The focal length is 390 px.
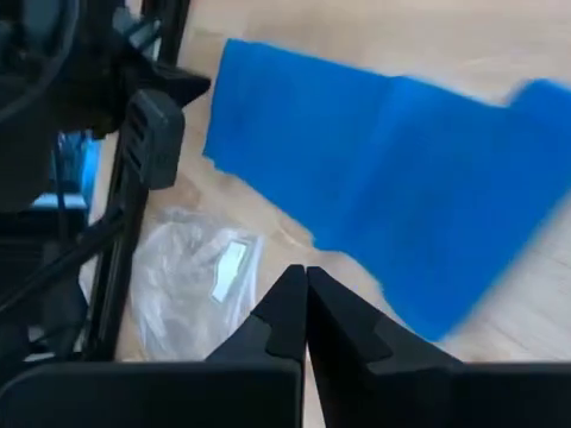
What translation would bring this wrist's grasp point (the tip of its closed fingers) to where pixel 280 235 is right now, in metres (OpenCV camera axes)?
(-0.010, -0.004, 0.164)

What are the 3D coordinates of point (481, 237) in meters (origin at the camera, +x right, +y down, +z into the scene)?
(0.088, 0.010, 0.176)

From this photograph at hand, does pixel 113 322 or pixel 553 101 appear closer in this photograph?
pixel 553 101

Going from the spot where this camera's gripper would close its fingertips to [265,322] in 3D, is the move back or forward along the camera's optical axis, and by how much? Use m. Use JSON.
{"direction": "back", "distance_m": 0.038}

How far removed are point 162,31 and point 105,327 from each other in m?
0.374

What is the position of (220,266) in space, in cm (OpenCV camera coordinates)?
(-5.3, 4.3, 31.0)

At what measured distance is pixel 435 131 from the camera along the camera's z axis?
0.192 meters

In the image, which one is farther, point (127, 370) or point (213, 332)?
point (213, 332)

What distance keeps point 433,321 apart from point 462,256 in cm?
3.6

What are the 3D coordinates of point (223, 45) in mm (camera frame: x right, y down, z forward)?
(-54, -146, 332)

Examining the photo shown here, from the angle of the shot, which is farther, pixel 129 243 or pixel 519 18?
pixel 129 243

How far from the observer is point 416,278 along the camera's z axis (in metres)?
0.197

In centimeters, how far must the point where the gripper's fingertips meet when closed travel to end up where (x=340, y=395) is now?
4.0

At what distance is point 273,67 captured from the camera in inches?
11.08

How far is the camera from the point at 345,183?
9.10 inches

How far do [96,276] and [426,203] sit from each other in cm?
45.1

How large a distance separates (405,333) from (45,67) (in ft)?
0.767

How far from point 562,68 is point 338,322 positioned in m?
0.150

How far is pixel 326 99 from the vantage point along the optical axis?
0.800 ft

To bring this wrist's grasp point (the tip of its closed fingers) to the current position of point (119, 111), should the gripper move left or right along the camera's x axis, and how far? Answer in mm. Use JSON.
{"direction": "left", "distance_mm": 116}

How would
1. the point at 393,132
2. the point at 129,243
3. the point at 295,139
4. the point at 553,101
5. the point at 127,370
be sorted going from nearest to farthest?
the point at 127,370 → the point at 553,101 → the point at 393,132 → the point at 295,139 → the point at 129,243

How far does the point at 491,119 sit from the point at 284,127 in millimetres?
135

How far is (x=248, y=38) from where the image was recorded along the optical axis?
30.6 centimetres

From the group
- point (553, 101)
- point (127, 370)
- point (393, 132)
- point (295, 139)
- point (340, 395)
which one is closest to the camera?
point (127, 370)

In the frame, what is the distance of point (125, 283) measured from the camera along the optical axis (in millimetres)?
480

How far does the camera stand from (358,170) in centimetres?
22.5

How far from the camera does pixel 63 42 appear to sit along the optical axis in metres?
0.215
